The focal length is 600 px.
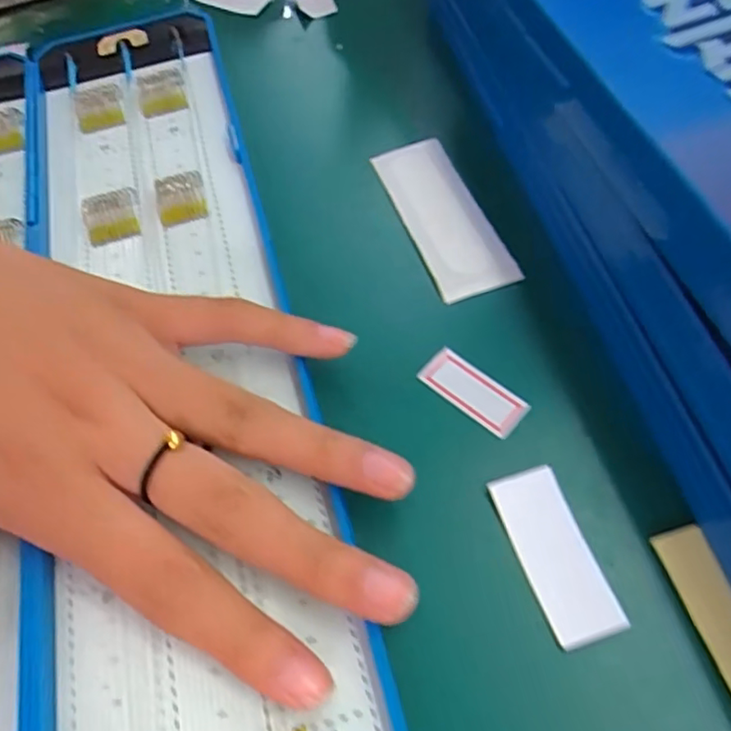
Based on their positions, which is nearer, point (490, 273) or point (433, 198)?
point (490, 273)

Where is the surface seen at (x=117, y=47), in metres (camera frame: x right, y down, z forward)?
(-0.123, -0.159, 0.296)

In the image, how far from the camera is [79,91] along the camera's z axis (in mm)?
289

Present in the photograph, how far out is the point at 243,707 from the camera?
151mm

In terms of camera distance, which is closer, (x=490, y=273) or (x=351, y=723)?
(x=351, y=723)

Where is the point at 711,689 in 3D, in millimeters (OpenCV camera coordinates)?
(86, 80, 148)

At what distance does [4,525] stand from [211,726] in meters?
0.077

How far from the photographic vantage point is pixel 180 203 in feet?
0.795

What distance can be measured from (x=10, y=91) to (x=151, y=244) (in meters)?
0.134

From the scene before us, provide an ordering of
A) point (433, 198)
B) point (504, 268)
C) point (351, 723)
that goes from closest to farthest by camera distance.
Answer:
point (351, 723) < point (504, 268) < point (433, 198)

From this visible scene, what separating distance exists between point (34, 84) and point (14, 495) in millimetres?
225

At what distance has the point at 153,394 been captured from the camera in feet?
0.568

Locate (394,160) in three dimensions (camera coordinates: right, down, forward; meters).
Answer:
(0.012, -0.088, 0.254)

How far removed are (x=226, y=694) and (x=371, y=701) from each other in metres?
0.037

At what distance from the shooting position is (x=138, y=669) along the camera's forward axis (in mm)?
157

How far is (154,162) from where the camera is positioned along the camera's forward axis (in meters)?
0.256

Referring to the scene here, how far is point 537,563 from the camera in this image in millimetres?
166

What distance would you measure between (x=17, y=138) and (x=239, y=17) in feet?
0.465

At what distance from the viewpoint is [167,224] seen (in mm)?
238

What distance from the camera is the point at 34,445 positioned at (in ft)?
0.525

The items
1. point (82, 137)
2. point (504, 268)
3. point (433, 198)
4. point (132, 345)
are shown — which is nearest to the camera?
point (132, 345)

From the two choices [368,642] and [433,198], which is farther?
[433,198]

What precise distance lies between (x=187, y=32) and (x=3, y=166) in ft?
0.368
